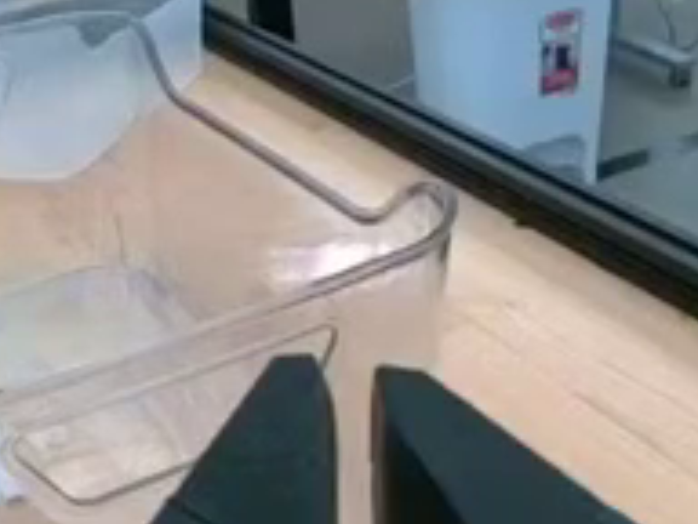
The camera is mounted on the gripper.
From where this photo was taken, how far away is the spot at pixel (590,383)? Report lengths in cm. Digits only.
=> 39.5
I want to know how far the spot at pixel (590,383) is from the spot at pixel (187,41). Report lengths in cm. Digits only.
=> 36.0
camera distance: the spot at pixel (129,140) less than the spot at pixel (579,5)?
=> yes
